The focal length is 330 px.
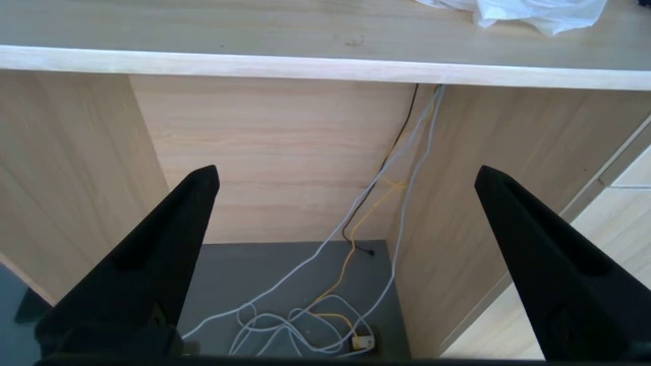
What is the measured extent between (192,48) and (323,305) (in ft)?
3.210

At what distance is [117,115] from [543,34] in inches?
30.13

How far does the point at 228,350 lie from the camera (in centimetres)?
102.4

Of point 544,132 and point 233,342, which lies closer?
point 544,132

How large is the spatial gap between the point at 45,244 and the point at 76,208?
8.0cm

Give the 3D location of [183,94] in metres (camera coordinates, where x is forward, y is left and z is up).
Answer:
(0.796, 0.339, 0.232)

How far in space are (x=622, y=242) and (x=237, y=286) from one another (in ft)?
3.263

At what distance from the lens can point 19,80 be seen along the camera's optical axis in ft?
1.530

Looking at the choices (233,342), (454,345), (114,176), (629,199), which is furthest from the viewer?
(233,342)

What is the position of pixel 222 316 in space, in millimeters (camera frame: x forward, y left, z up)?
(1055, 325, -401)

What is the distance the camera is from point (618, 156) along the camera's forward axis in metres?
0.397

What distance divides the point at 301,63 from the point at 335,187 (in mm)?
800

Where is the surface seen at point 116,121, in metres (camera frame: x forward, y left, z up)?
(0.705, 0.445, 0.148)

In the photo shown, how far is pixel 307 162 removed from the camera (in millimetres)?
979

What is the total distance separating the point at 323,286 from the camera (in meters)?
1.133

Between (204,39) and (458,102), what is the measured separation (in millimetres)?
610

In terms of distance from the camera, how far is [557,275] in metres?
0.085

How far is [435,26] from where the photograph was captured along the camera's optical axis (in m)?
0.314

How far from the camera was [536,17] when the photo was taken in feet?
1.075

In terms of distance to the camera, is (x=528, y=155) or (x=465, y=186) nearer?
(x=528, y=155)

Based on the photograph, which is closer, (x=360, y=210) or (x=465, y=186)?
(x=465, y=186)

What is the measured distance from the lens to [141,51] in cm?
25.1

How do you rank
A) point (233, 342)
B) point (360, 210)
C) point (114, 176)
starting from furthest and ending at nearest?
point (360, 210), point (233, 342), point (114, 176)
